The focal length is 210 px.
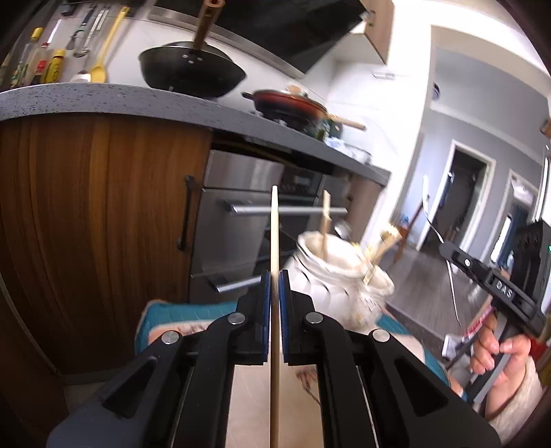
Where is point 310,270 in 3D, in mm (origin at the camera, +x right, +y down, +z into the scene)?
(37, 43, 202)

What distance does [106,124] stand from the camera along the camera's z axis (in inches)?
8.44

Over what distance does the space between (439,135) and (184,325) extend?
4.028m

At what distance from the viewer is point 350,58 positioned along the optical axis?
1029 millimetres

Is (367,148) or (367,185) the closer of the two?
(367,185)

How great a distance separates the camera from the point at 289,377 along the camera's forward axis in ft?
0.697

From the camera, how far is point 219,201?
1.401ft

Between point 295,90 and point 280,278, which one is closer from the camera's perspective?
point 280,278

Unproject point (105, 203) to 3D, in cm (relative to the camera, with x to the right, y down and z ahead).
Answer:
(-27.2, -3.7, 26.6)

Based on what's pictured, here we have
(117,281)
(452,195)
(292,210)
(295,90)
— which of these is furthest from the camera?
(452,195)

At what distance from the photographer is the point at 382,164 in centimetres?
106.1

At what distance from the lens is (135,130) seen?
252 millimetres

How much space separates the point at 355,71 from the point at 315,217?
3.789 feet

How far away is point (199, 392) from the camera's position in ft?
0.136

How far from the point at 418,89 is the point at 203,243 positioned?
4.365ft

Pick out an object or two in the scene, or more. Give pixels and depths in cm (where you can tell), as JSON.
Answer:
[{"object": "teal-edged mat", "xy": [192, 309], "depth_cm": 26.6}, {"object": "single wooden chopstick", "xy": [274, 234]}]

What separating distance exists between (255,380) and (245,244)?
0.367m

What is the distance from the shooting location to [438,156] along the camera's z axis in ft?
8.431
